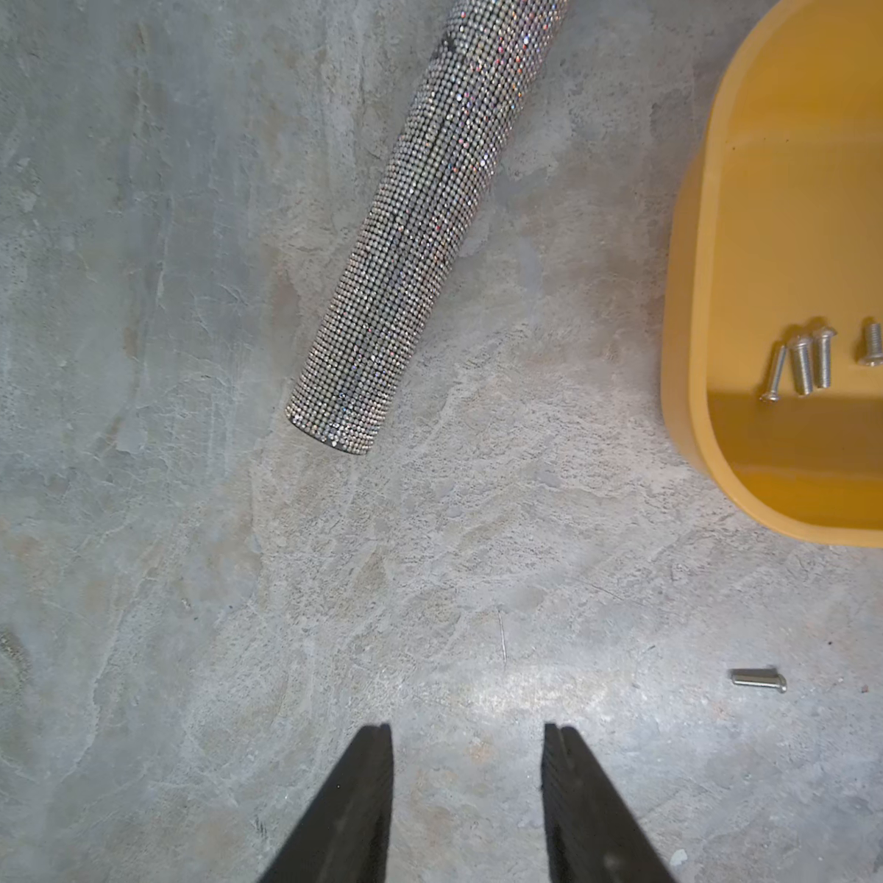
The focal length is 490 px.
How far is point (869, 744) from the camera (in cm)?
23.1
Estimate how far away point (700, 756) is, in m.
0.23
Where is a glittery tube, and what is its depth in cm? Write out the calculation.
Pixel: (497, 38)
Opposite edges: (377, 191), (466, 230)
Size in pixels = √((466 - 377)² + (230 - 191)²) = 97 px
Real size ≈ 3.5 cm
Distance = focal length × real size / size in pixels = 490 × 3.5 / 97 = 17.7 cm
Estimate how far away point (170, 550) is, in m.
0.24
